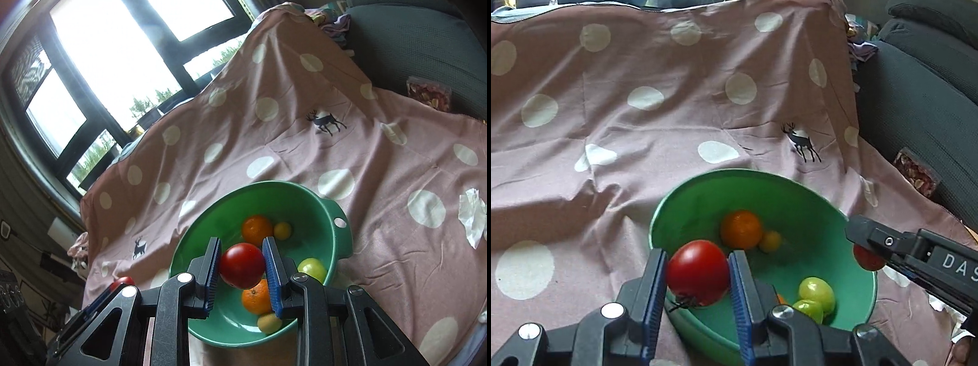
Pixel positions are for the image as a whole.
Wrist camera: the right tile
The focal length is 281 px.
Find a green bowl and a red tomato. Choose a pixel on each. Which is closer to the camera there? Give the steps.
Green bowl: pixel (701, 182), depth ≈ 27.7 cm
Red tomato: pixel (697, 272), depth ≈ 11.0 cm
Comparison: 11.0 < 27.7
Closer: red tomato
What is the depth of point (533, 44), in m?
0.425
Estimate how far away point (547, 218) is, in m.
0.268
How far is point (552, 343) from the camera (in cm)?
6.3
